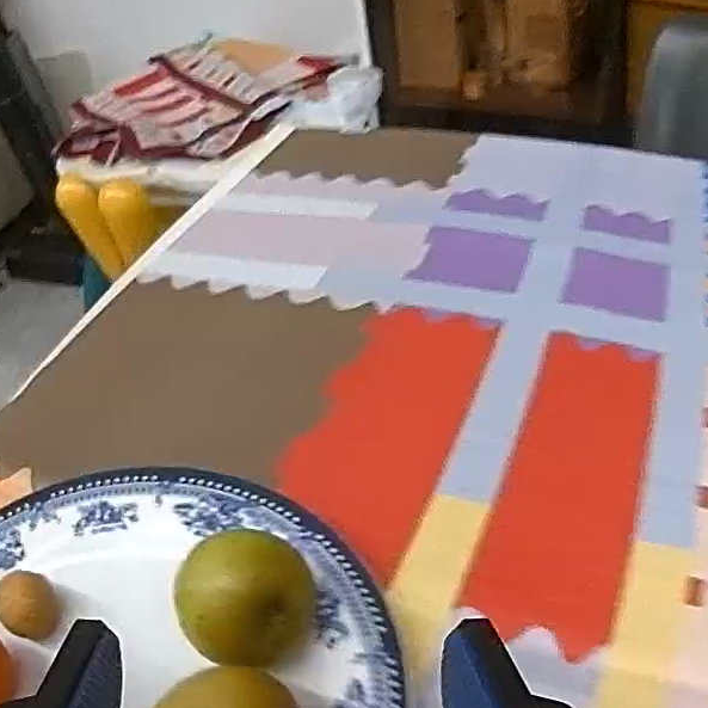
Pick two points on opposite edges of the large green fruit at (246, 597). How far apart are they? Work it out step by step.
Real size ~ 4.7 cm
Opposite edges: (173, 597), (314, 597)
Apparent size = 314 - 173 = 141 px
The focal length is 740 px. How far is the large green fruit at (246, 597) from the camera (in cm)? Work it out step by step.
Depth = focal length * real size / apparent size = 740 * 4.7 / 141 = 24.7 cm
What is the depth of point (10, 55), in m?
1.550
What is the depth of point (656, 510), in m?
0.275
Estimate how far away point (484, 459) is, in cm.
31.2
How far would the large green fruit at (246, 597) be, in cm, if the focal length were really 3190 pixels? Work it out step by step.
Depth = focal length * real size / apparent size = 3190 * 4.7 / 141 = 106.3 cm
